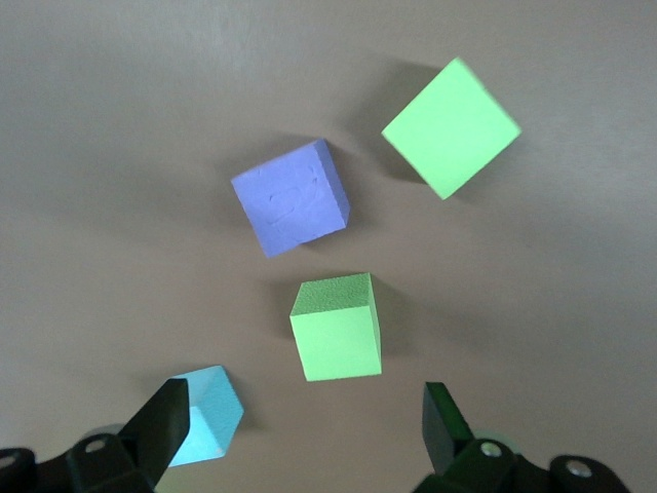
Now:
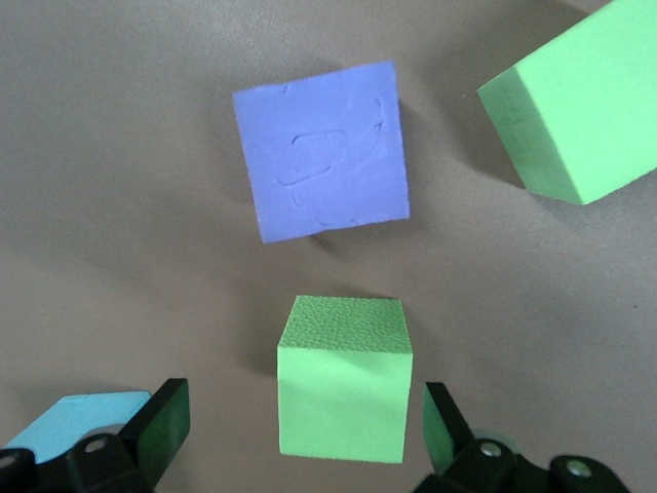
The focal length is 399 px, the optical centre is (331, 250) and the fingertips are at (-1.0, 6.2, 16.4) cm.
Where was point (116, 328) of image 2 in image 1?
[191, 327]
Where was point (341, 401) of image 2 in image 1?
[335, 342]
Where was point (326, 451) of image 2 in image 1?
[334, 374]
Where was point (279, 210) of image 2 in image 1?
[272, 238]
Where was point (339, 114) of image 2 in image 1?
[291, 179]
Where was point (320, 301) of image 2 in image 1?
[317, 283]
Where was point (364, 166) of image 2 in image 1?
[313, 204]
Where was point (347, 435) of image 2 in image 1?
[344, 362]
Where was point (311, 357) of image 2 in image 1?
[311, 319]
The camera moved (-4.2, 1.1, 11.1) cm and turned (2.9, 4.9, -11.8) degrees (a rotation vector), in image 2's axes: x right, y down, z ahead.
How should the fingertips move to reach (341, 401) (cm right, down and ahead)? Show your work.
Match in image 1: (335, 342)
Lens distortion: small
With the camera's turn undone = (335, 342) rotated by (-2.9, -4.9, 11.8) degrees = (280, 359)
Disparity in x = 280 - 341 = -61 px
Pixels from centre = 280 - 331 = -51 px
Depth = (focal length * move right - pixels from centre * move ahead) / disparity = (399 * (-4.2) - (-51) * 11.1) / (-61) = (-1675.8 - (-566.1)) / (-61) = -1109.7 / (-61) = 18.2 cm
Right of the camera = (x - centre x) * depth / focal length = (341 - 331) * 18.2 / 399 = 0.5 cm
Down from the camera = (y - centre y) * depth / focal length = (401 - 250) * 18.2 / 399 = 6.9 cm
Offset = (right, down, depth) - fingertips = (0.5, 6.9, 18.2) - (-1.0, 6.2, 16.4) = (1.5, 0.7, 1.8) cm
Would the fingertips close on that exact spot? no
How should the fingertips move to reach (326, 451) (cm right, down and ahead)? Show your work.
Match in image 1: (334, 374)
Lens distortion: small
With the camera's turn undone = (334, 374) rotated by (-2.9, -4.9, 11.8) degrees = (272, 392)
Disparity in y = 392 - 451 = -59 px
Pixels from centre = 392 - 250 = 142 px
Depth = (focal length * move down - pixels from centre * move ahead) / disparity = (399 * 1.1 - 142 * 11.1) / (-59) = (438.9 - 1576.2) / (-59) = -1137.3 / (-59) = 19.3 cm
Right of the camera = (x - centre x) * depth / focal length = (326 - 331) * 19.3 / 399 = -0.2 cm
Down from the camera = (y - centre y) * depth / focal length = (451 - 250) * 19.3 / 399 = 9.7 cm
Offset = (right, down, depth) - fingertips = (-0.2, 9.7, 19.3) - (-1.0, 6.2, 16.4) = (0.8, 3.5, 2.9) cm
Would the fingertips close on that exact spot? no
